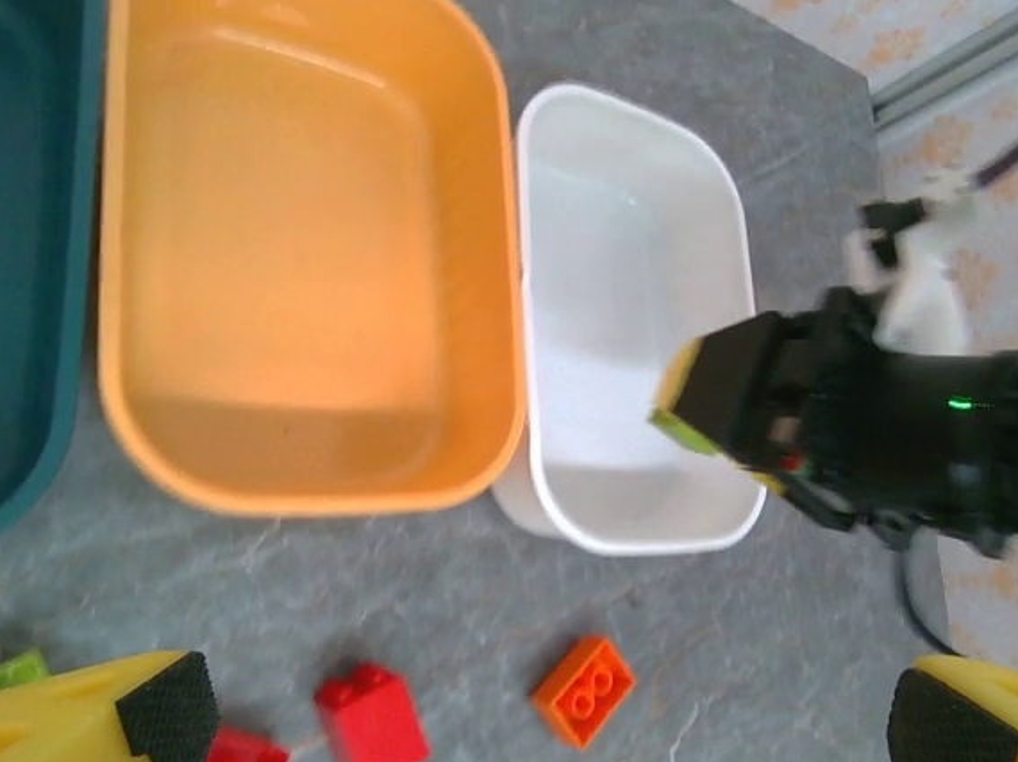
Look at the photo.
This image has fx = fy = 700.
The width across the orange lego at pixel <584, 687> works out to 5cm.
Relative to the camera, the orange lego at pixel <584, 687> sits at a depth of 36cm.
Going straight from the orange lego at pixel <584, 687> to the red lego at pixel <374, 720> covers 12cm.
